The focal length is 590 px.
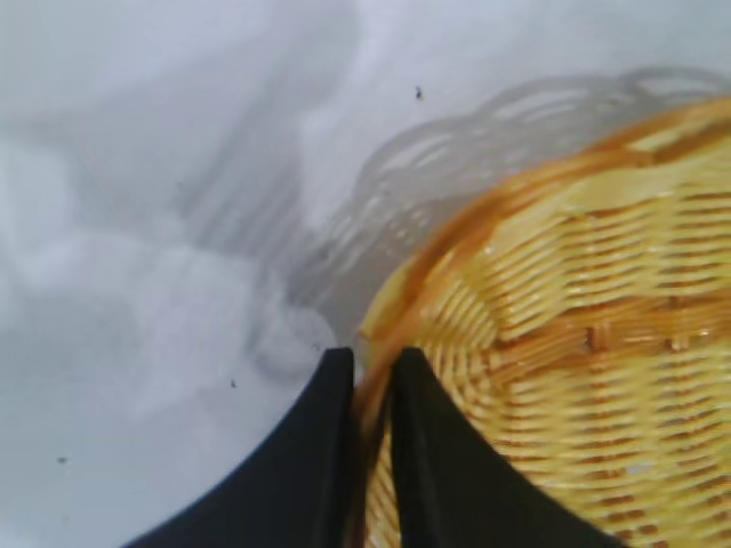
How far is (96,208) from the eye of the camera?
0.138 meters

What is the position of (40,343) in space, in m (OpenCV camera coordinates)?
(-0.082, 0.021, 0.147)

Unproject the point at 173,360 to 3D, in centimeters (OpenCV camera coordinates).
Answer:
(-5.2, 2.6, 15.5)

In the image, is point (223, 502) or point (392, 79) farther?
point (392, 79)

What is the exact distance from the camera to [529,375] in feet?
0.481

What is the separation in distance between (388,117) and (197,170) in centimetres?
4.7

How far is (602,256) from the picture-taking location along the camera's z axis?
0.140 meters

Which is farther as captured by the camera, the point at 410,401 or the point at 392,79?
the point at 392,79

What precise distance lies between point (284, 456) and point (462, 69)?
99 millimetres

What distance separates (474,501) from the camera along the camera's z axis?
0.070 meters

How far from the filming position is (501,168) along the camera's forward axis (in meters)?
0.146

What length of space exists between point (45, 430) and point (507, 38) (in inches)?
6.01

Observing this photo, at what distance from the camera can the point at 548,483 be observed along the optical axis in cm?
15.3

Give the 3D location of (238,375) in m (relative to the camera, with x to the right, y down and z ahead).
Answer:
(-0.036, 0.031, 0.159)

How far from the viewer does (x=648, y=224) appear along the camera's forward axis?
139 mm

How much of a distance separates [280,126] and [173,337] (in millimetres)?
61

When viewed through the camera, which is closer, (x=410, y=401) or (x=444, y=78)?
(x=410, y=401)

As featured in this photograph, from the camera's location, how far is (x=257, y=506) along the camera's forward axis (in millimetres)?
68

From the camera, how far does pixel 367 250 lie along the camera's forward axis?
150 millimetres

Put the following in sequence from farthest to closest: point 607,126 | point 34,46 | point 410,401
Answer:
point 607,126 → point 34,46 → point 410,401

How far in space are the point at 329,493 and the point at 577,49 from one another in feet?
0.378

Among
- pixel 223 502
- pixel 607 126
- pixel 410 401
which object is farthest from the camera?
pixel 607 126

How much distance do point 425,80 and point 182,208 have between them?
0.215 feet
